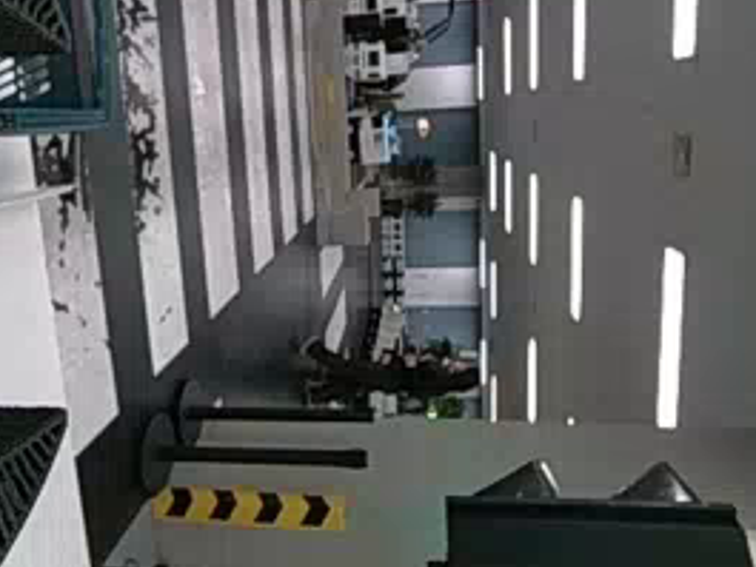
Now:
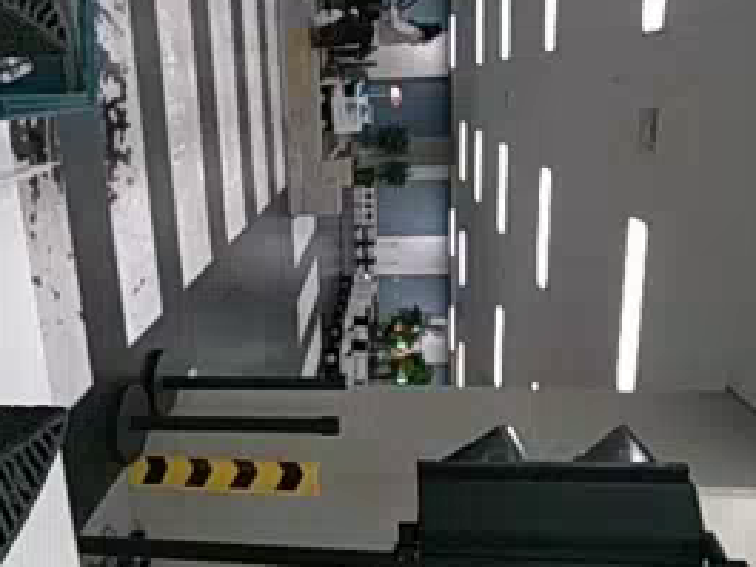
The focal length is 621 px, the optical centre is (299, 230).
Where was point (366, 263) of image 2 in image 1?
[395, 295]
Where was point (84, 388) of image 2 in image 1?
[109, 418]
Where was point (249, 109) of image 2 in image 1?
[277, 140]
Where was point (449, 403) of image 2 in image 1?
[480, 437]
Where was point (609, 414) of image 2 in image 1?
[648, 451]
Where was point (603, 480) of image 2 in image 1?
[644, 520]
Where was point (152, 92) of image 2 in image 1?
[181, 123]
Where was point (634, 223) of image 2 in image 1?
[671, 254]
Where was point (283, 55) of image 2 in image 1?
[311, 87]
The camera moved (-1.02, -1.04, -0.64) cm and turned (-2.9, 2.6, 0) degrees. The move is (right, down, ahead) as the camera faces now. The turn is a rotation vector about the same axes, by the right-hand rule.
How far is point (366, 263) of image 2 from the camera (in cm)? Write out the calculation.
In image 1: (395, 295)
Lens distortion: small
With the camera's turn undone = (395, 295) rotated by (2.9, -2.6, 0) degrees = (366, 263)
Parallax in x = 366 - 366 = 0 px, too small to triangulate
Depth: about 1459.7 cm
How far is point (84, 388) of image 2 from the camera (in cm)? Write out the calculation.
In image 1: (109, 418)
Lens distortion: small
With the camera's turn undone = (109, 418) rotated by (2.9, -2.6, 0) degrees = (81, 387)
Parallax in x = 81 - 84 = -3 px, too small to triangulate
Depth: about 222.8 cm
